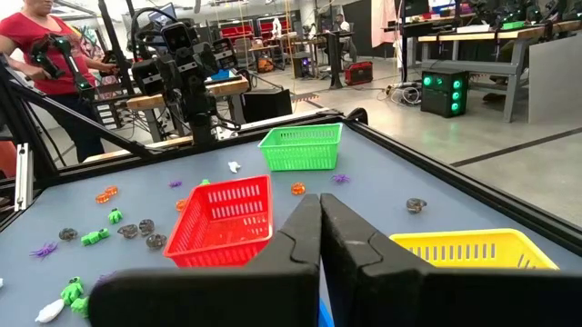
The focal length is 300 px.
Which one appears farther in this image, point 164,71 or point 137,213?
point 164,71

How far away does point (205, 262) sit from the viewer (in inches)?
12.27

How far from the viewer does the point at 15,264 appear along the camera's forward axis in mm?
401

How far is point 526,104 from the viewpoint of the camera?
276.3cm

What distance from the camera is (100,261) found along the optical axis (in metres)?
0.382

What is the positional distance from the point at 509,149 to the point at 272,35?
3.266 m

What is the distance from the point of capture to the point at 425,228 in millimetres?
348

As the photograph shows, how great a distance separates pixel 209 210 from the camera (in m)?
0.438

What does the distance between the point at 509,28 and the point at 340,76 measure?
221.9 cm

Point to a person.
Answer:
[31,30]

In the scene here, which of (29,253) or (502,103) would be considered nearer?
(29,253)

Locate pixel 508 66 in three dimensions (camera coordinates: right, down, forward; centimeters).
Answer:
(181.5, -78.7, 241.5)

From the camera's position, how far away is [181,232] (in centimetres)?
33.9

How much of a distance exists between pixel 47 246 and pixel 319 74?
4.313 meters

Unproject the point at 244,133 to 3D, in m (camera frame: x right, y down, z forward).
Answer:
(-0.123, -0.076, 0.802)

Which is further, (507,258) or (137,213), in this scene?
(137,213)

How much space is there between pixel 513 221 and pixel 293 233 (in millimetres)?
369

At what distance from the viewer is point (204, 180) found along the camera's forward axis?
0.562 meters
